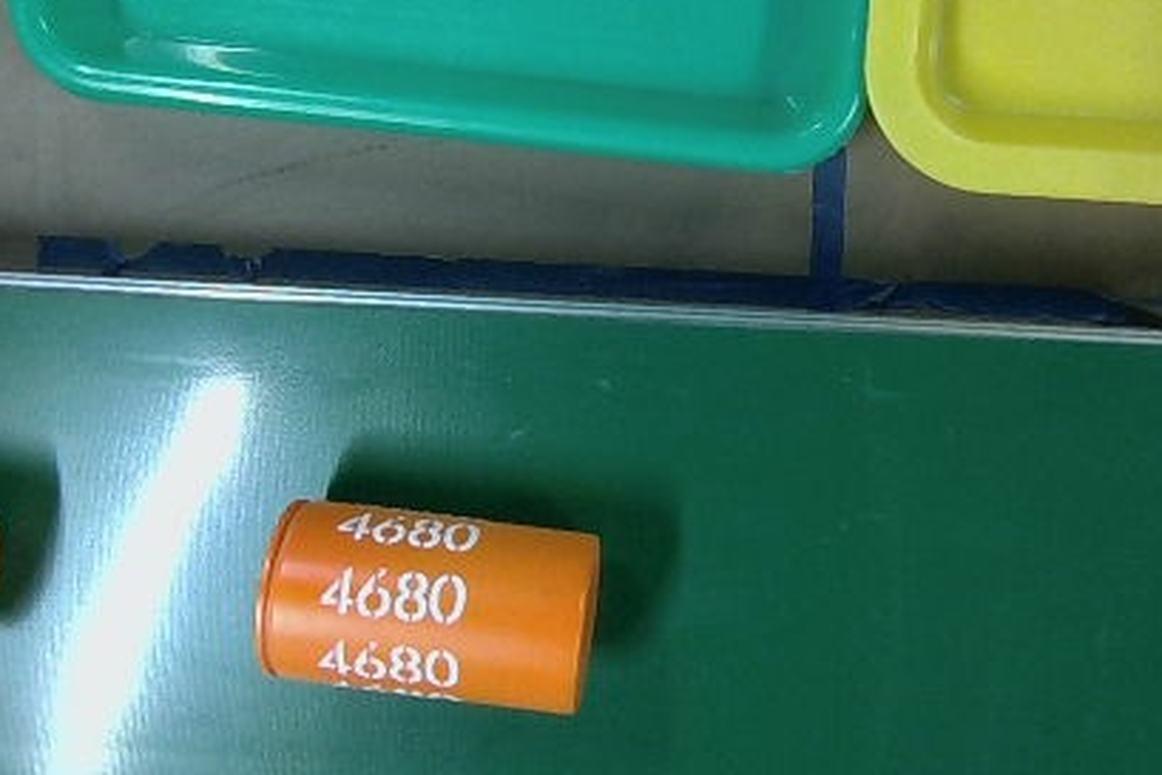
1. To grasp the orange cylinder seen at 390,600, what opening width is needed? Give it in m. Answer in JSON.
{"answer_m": 0.044}
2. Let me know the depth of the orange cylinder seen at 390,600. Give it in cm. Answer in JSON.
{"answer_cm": 32.3}
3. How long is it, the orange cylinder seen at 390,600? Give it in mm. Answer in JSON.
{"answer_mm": 81}
